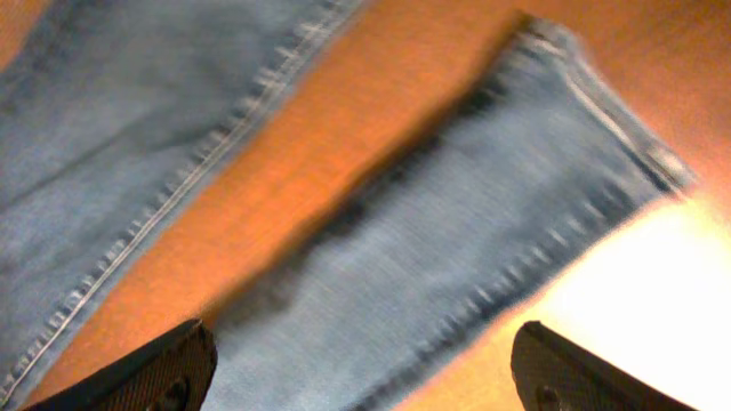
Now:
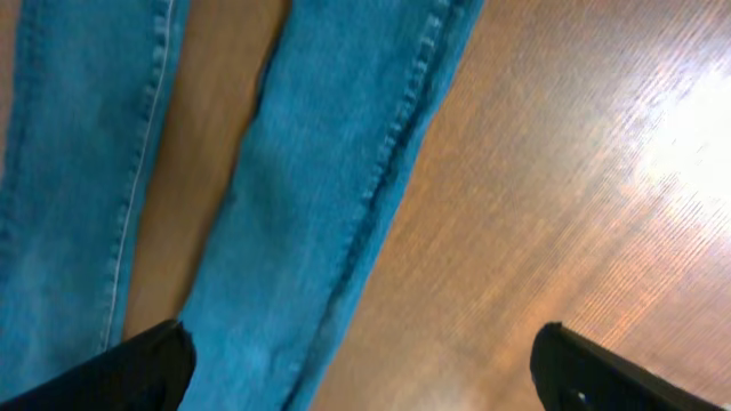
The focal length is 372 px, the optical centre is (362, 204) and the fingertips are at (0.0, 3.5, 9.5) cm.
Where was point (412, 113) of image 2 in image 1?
[508, 293]
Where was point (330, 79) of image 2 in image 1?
[444, 228]
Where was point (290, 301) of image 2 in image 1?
out of view
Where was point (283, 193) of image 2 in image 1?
[337, 313]
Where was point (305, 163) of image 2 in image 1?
[374, 292]
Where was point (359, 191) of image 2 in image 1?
[416, 338]
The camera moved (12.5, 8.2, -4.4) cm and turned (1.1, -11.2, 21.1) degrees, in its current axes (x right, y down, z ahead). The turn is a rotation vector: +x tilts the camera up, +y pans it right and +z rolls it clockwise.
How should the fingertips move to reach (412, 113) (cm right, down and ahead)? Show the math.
Match in image 1: (508, 293)
Lens distortion: small
Without the rotation = (508, 293) rotated by (-1.1, 11.2, -21.1) degrees = (627, 231)
Parallax in x = 627 - 412 = 215 px
Pixels from centre = 627 - 362 = 265 px
Depth = (focal length * move right - pixels from centre * move ahead) / parallax = (372 * 12.5 - 265 * (-4.4)) / 215 = (4650 - (-1166)) / 215 = 5816 / 215 = 27.1 cm
Right of the camera = (x - centre x) * depth / focal length = (412 - 362) * 27.1 / 372 = 3.6 cm
Down from the camera = (y - centre y) * depth / focal length = (113 - 204) * 27.1 / 372 = -6.6 cm
From the fingertips = (right, down, depth) - fingertips = (3.6, -6.6, 27.1) - (0.0, 3.5, 9.5) = (3.6, -10.1, 17.6) cm
If I closed now, would that point be between the fingertips? no
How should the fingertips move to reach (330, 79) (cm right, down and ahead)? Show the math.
Match in image 1: (444, 228)
Lens distortion: small
Without the rotation = (444, 228) rotated by (-1.1, 11.2, -21.1) degrees = (528, 190)
Parallax in x = 528 - 330 = 198 px
Pixels from centre = 528 - 362 = 166 px
Depth = (focal length * move right - pixels from centre * move ahead) / parallax = (372 * 12.5 - 166 * (-4.4)) / 198 = (4650 - (-730.4)) / 198 = 5380.4 / 198 = 27.2 cm
Right of the camera = (x - centre x) * depth / focal length = (330 - 362) * 27.2 / 372 = -2.3 cm
Down from the camera = (y - centre y) * depth / focal length = (79 - 204) * 27.2 / 372 = -9.1 cm
From the fingertips = (right, down, depth) - fingertips = (-2.3, -9.1, 27.2) - (0.0, 3.5, 9.5) = (-2.3, -12.6, 17.7) cm
If I closed now, would that point be between the fingertips? no
